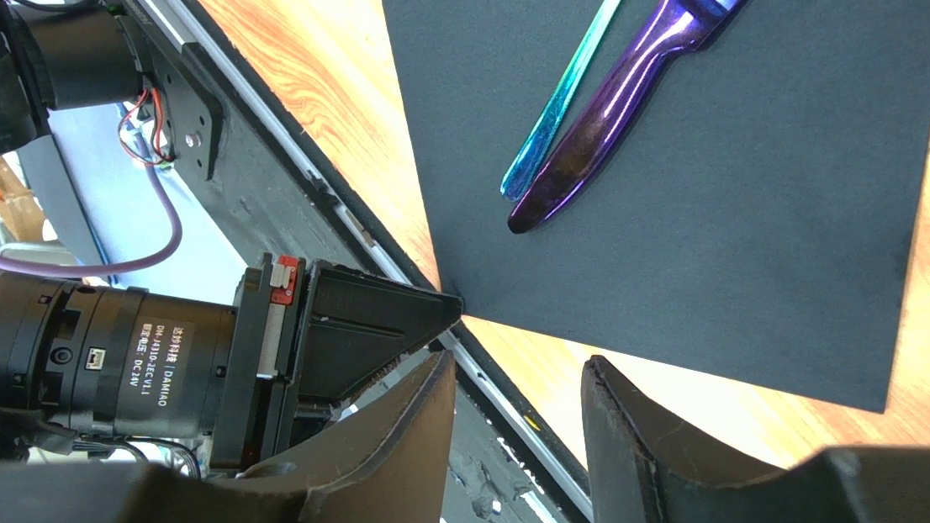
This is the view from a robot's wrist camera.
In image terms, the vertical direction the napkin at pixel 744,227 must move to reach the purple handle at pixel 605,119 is up.
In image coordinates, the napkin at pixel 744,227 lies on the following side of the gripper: right.
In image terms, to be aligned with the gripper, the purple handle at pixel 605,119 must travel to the left.
